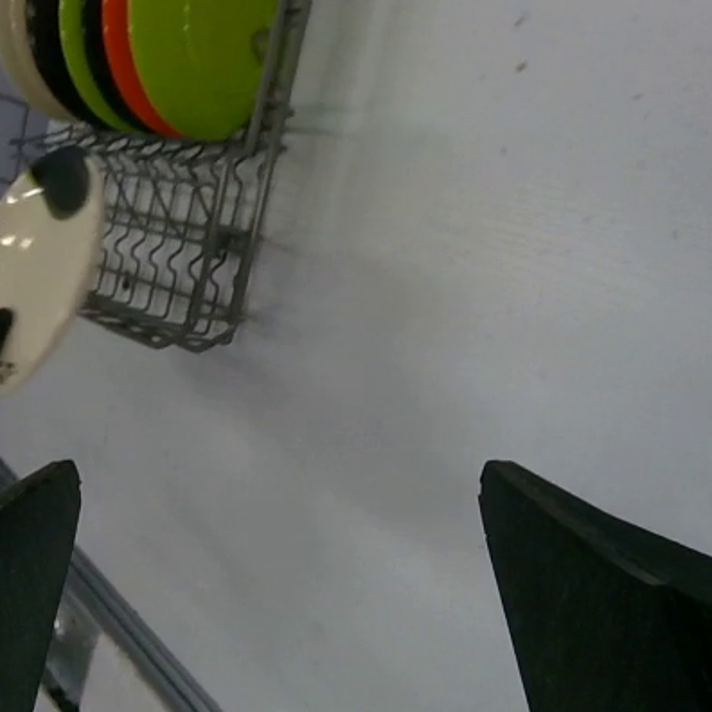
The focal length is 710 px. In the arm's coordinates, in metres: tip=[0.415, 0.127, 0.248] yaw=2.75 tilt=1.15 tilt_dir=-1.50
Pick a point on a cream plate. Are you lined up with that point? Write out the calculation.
Cream plate: pixel (31, 263)
Going straight down, the gripper lands at: (660, 457)
Gap right in the image ≈ -0.269 m
Gap up in the image ≈ 0.111 m
Image right, in the arm's axes = (cos(yaw), sin(yaw)) = (cos(2.75), sin(2.75)) = (-0.924, 0.382)
Image up, in the arm's axes = (-sin(yaw), cos(yaw)) = (-0.382, -0.924)
Move = gap right × image right + gap up × image up = -0.269 × (-0.924, 0.382) + 0.111 × (-0.382, -0.924) = (0.206, -0.205) m
New position = tip + move = (0.415, 0.127) + (0.206, -0.205) = (0.621, -0.078) m
Length of the move = √(0.206² + (-0.205)²) = 0.291 m
Lined up (within 0.02 m)? 0.291 ≥ 0.02, so no
